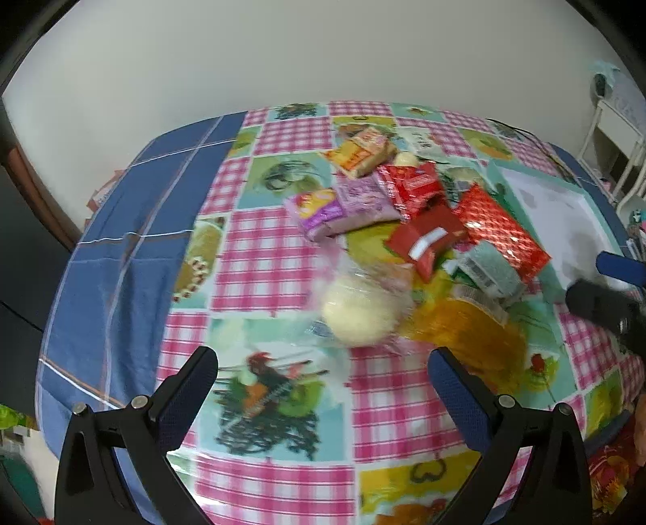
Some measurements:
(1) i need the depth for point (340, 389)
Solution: Approximately 17.2 cm.
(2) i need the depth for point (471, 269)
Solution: Approximately 18.9 cm.
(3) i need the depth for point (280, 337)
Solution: Approximately 19.6 cm.
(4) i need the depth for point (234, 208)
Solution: Approximately 27.7 cm.
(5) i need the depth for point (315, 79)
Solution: Approximately 40.3 cm.
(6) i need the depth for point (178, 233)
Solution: Approximately 26.5 cm.
